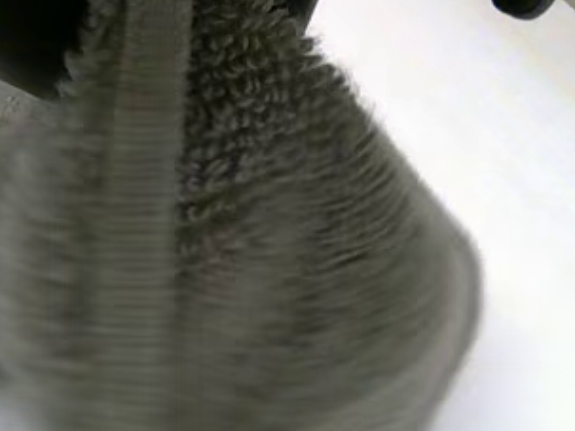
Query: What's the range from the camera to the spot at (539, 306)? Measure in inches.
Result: roughly 13.9 inches
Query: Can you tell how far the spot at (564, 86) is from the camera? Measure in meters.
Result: roughly 0.559 meters
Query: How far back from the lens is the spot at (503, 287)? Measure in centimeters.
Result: roughly 35.1 centimeters
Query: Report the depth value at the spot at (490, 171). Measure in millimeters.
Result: roughly 418 millimeters
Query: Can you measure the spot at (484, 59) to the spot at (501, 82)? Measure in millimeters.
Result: roughly 26 millimeters
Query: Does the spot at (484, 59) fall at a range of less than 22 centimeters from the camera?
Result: no
